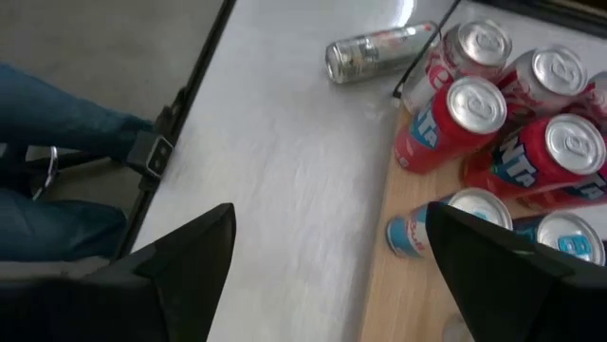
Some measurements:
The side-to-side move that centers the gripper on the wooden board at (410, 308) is 0.106 m right.
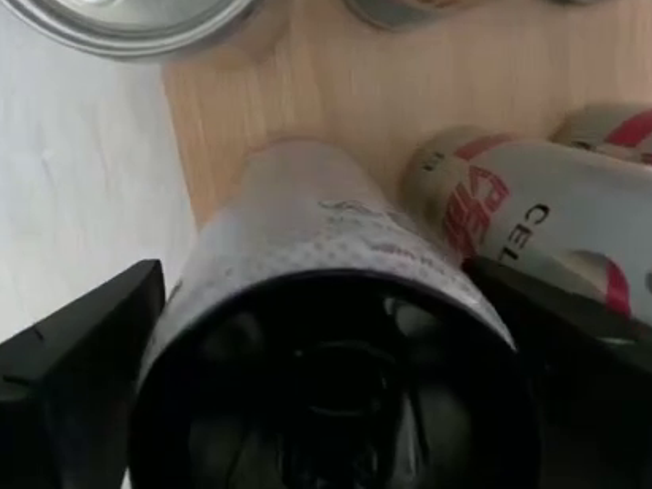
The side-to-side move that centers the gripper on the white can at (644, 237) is 0.057 m right.
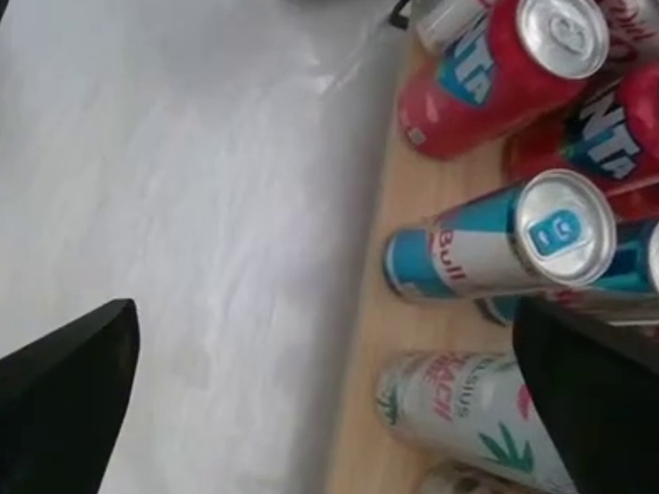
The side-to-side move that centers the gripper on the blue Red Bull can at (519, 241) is 0.094 m right.
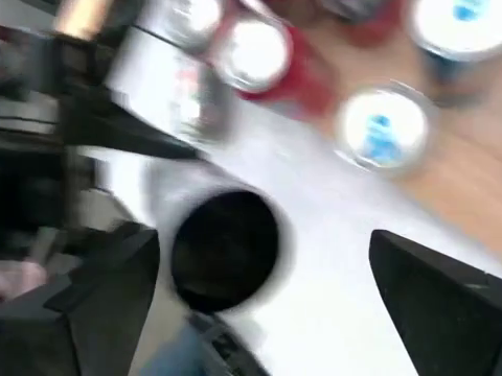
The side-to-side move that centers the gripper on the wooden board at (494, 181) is 0.191 m right.
